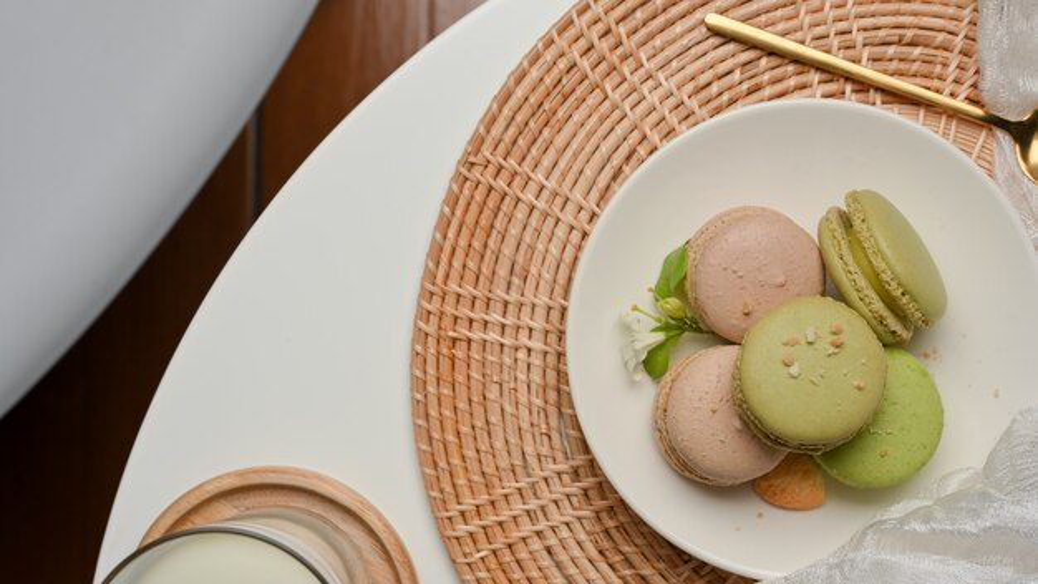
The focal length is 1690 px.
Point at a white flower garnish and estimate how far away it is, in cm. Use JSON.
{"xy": [639, 340], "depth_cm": 53.0}
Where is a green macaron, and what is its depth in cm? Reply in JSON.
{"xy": [810, 375], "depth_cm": 51.7}
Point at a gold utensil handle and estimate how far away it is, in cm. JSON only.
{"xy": [838, 67], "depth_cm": 53.4}
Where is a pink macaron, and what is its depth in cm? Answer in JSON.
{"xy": [708, 422], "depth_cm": 51.8}
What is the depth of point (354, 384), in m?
0.55
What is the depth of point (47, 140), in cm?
56.8
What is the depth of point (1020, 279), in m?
0.53
